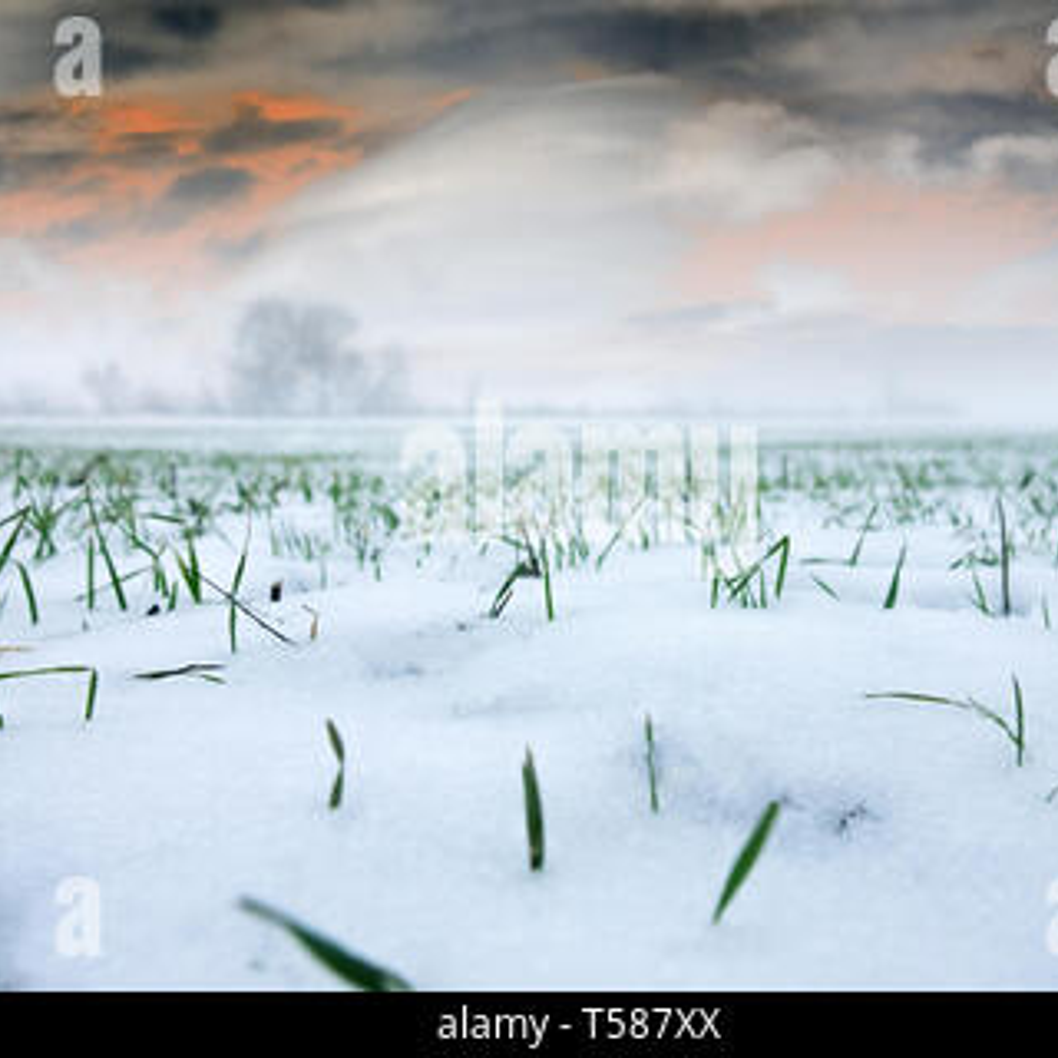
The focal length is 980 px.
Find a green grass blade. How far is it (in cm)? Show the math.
Pixel: (328, 950)
Edge pixels: (239, 900), (411, 990)
Apparent size = √((411 - 239)² + (990 - 900)²) = 194 px
Actual size ≈ 5.3 cm
Distance = focal length · actual size / apparent size = 980 · 5.3 / 194 = 26.8 cm
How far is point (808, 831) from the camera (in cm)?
35.2
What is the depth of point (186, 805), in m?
0.35
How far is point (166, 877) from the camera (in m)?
0.32
